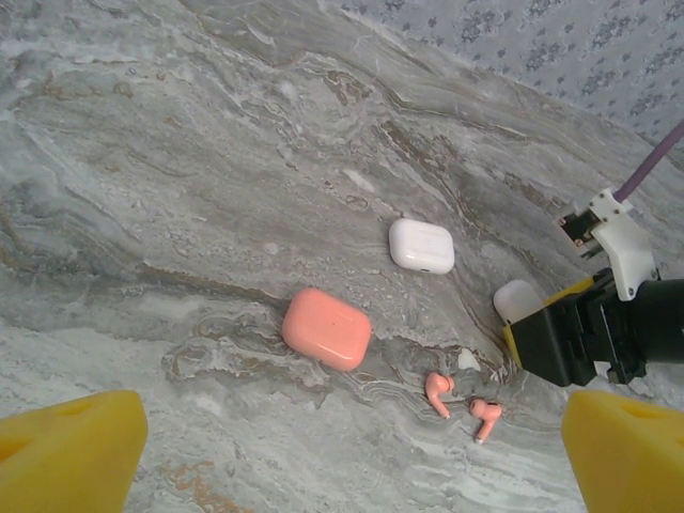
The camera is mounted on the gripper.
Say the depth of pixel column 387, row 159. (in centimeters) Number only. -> 40.6
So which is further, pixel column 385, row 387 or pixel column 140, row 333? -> pixel column 385, row 387
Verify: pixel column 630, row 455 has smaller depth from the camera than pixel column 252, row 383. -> yes
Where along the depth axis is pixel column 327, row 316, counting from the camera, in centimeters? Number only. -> 28.1
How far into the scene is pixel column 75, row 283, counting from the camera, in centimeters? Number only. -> 24.4
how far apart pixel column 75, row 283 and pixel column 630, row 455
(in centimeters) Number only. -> 27.1
